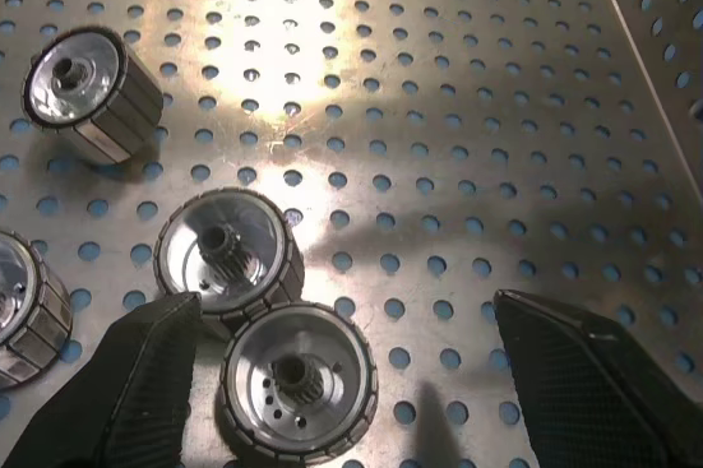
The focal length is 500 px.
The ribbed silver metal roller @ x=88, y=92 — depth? About 13.9cm
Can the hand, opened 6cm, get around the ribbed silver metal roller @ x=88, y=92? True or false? True
